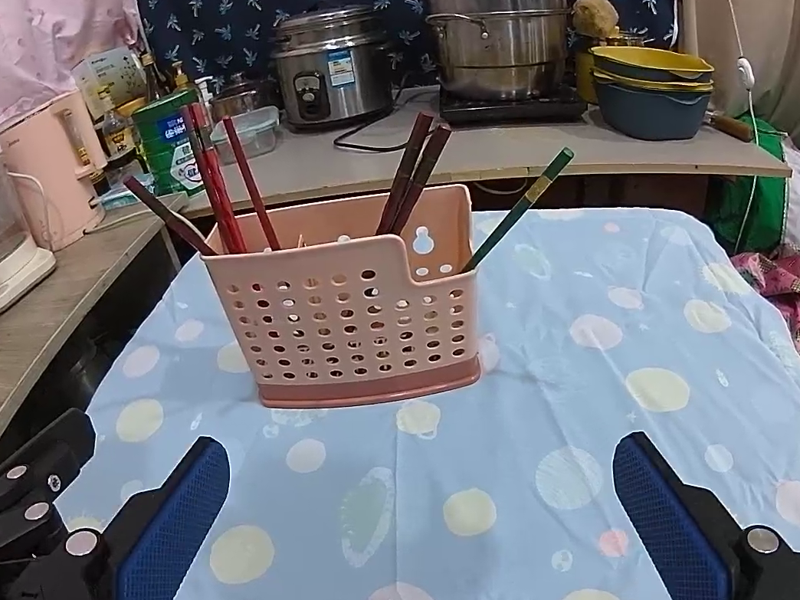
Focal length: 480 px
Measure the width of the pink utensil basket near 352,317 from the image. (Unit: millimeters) about 176 mm
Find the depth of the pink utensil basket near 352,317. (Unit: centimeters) about 32.3 cm
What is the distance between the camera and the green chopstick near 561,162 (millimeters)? about 241 mm
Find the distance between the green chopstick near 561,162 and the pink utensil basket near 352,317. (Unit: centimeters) about 17.0 cm
